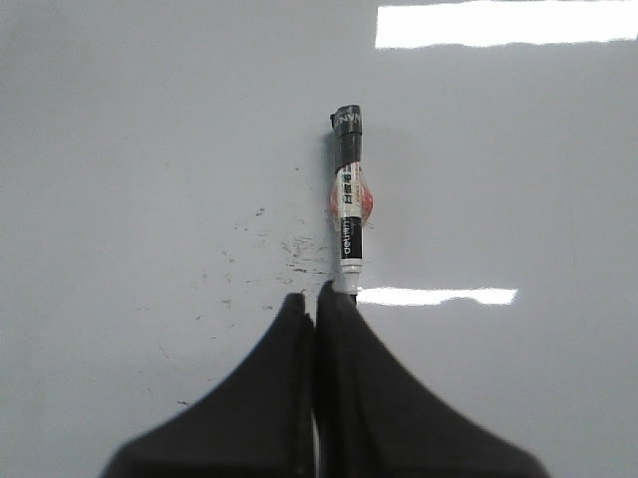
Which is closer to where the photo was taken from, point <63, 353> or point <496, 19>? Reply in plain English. Going with point <63, 353>.
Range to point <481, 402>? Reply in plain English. I'd estimate 32.2 cm.
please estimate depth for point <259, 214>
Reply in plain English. Maybe 34.9 cm.
